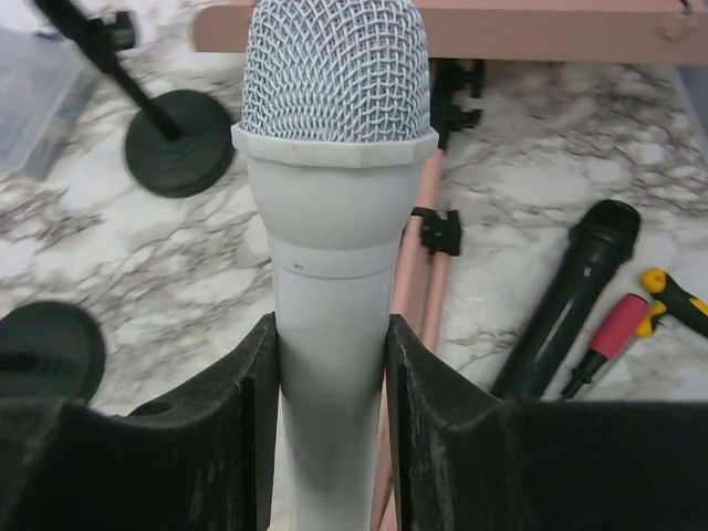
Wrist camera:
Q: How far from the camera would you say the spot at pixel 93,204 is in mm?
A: The depth is 420 mm.
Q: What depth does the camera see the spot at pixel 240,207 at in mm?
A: Around 405 mm.
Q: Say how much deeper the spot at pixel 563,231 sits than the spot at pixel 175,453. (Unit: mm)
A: The spot at pixel 563,231 sits 318 mm further back.
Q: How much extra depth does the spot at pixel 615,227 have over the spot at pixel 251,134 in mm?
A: Roughly 228 mm.
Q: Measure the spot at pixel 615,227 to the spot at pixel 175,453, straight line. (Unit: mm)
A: It comes to 350 mm.
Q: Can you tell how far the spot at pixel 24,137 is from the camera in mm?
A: Somewhere near 403 mm.
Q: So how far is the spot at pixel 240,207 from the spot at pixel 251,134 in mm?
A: Around 323 mm, point to point.
